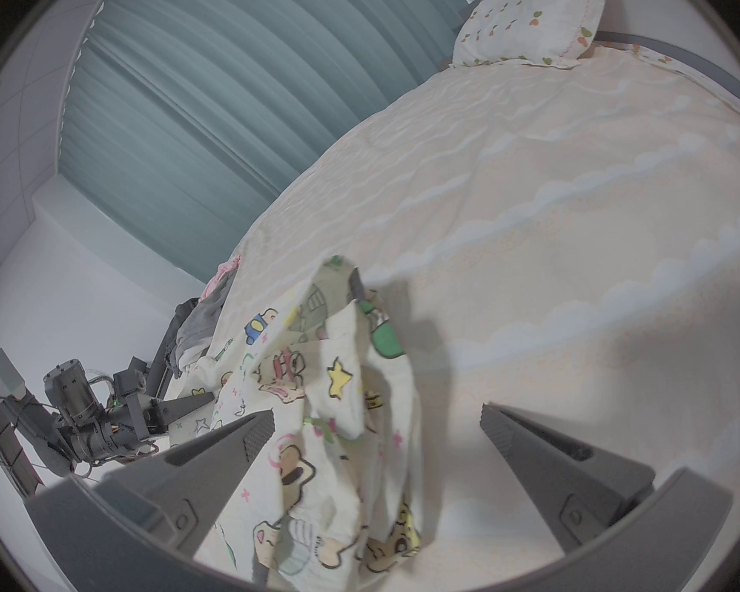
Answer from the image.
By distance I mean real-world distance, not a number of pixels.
Distance (pixel column 279, row 110, pixel column 203, row 314) = 51.1 in.
pixel column 260, row 116 depth estimate = 41.7 in.
deeper object, pixel column 561, row 272 vs pixel column 203, row 314 = Pixel column 203, row 314.
sensor-to-pixel column 279, row 110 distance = 41.1 in.
pixel column 541, row 170 vs pixel column 495, row 457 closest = Pixel column 495, row 457.
pixel column 540, row 213 depth from viewpoint = 4.2 in.
